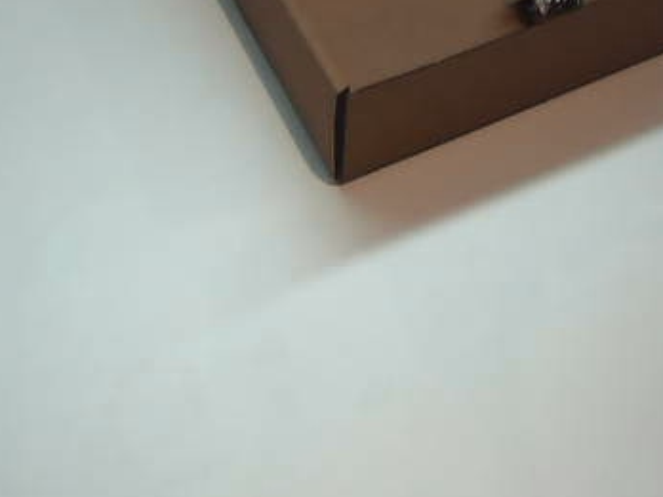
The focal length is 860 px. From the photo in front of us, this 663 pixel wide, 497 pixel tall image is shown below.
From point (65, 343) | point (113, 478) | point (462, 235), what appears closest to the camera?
point (113, 478)

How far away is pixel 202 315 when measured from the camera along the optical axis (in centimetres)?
33.4

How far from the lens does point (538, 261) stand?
0.35m

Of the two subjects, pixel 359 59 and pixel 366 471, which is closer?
pixel 366 471

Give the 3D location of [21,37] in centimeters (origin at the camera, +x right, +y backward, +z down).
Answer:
(-13.7, -38.9, -9.3)

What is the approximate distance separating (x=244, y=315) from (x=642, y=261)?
0.527 ft

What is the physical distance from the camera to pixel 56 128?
36.9 centimetres

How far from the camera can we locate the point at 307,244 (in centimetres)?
34.8

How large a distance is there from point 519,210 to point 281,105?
11.1cm

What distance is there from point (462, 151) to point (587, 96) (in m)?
0.06

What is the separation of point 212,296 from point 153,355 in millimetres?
32

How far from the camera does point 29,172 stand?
0.36 meters

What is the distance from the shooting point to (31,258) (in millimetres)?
343

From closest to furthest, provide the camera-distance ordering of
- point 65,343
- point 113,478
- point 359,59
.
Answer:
point 113,478 < point 65,343 < point 359,59

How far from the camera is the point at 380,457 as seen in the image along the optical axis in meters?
0.31

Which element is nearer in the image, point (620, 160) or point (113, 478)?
point (113, 478)

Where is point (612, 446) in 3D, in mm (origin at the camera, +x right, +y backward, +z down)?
(103, -314, 73)

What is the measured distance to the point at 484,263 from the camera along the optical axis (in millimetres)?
346

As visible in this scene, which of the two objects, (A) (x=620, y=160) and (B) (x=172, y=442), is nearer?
(B) (x=172, y=442)

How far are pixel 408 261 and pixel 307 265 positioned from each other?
4.0 cm

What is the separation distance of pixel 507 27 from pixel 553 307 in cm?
13.7

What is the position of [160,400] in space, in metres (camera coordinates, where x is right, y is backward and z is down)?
(-0.063, -0.319, 0.057)

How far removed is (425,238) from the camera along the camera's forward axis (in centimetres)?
35.0
